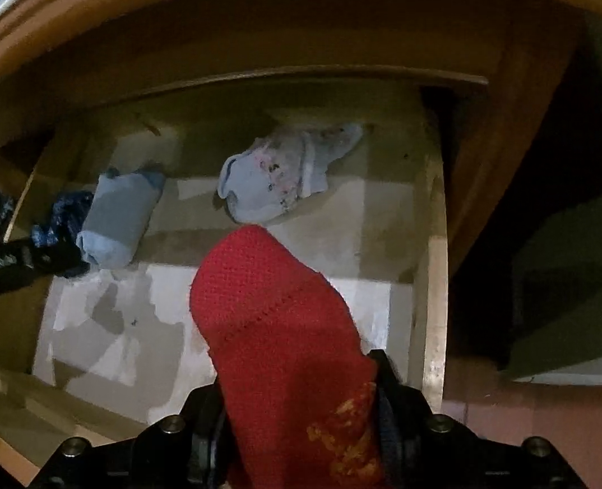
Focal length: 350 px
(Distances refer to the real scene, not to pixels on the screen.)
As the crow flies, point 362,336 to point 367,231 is 0.08 m.
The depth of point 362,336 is 0.22 m.
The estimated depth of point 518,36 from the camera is 0.09 m.
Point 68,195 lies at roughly 0.29 m from the camera.
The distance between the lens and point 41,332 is 0.27 m.
